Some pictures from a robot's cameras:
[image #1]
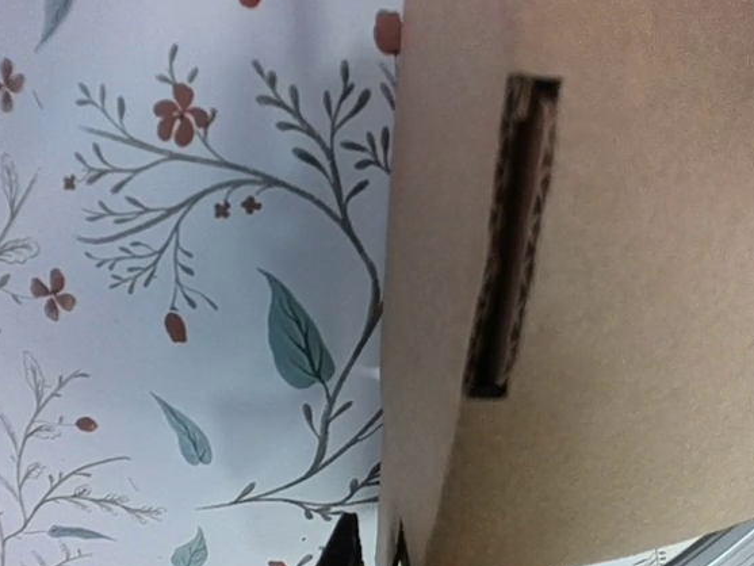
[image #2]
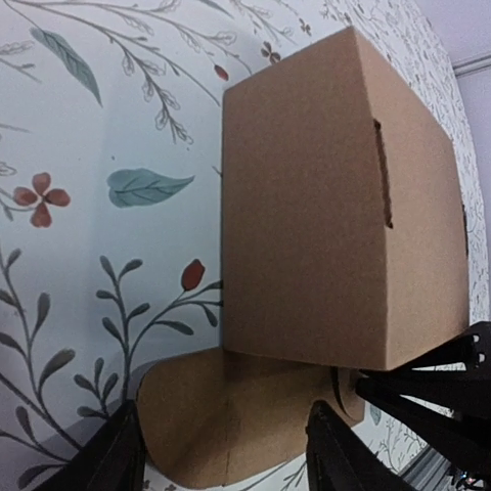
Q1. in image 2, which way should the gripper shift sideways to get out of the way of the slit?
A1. left

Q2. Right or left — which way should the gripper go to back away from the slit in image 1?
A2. left

